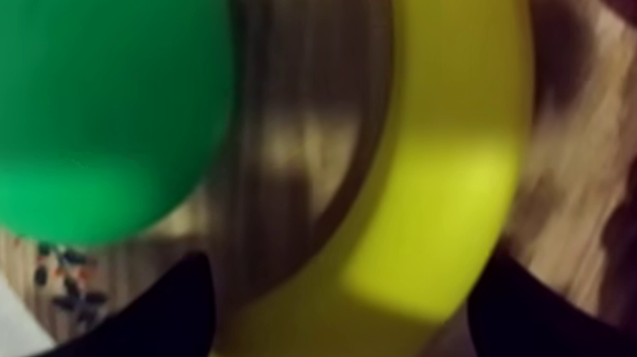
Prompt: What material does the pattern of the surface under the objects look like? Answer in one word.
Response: Wood

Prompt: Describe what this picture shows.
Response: A close-up view past two dark gripper fingers shows a curved yellow object and a rounded green object above a brown, streaked surface.

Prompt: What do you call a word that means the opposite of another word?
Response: An antonym

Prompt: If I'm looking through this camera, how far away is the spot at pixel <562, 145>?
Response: 0.141 m

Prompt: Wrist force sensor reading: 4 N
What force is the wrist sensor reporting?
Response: 4 N

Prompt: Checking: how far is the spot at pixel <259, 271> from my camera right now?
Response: 0.152 m

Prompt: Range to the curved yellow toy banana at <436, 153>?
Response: 0.106 m

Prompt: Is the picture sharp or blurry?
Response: It is blurry, especially around the large objects close to the camera.

